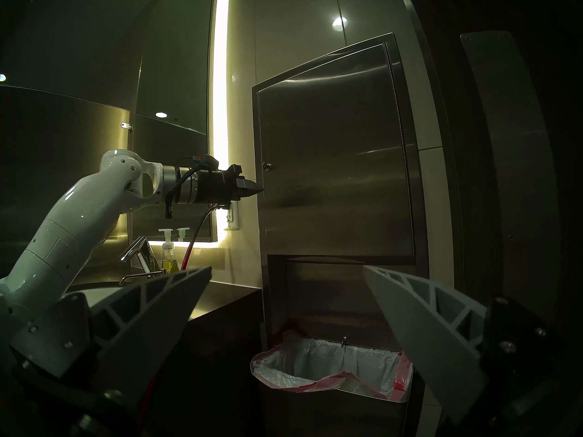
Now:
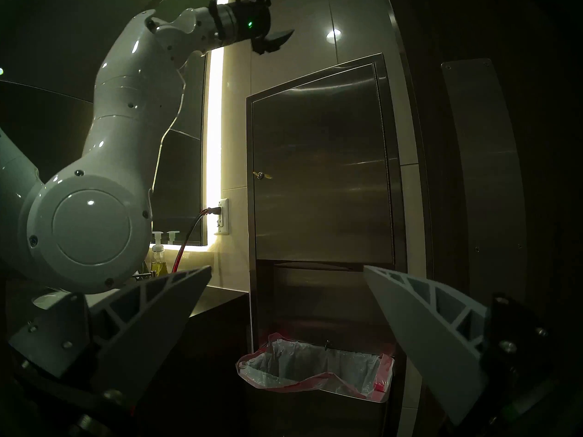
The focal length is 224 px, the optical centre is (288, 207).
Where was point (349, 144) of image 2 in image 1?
[362, 130]
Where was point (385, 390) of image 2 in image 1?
[405, 389]
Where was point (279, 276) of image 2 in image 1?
[292, 271]
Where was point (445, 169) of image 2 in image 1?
[473, 150]
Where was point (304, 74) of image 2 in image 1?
[311, 59]
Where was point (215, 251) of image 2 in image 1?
[226, 247]
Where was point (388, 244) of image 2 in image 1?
[408, 236]
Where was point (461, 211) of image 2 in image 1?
[492, 196]
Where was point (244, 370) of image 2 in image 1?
[258, 369]
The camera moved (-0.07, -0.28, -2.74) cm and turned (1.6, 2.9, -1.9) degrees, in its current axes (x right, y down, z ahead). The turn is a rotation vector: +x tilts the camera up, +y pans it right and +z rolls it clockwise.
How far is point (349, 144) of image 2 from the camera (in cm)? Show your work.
Match in image 1: (362, 130)
Lens distortion: small
With the camera's turn undone = (362, 130) rotated by (-1.6, -2.9, 1.9) degrees = (351, 140)
Parallax in y = 140 - 144 = -4 px, too small to triangulate
Depth ~ 54.8 cm
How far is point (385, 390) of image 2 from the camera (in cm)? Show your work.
Match in image 1: (405, 389)
Lens distortion: too large to triangulate
Depth ~ 44.3 cm
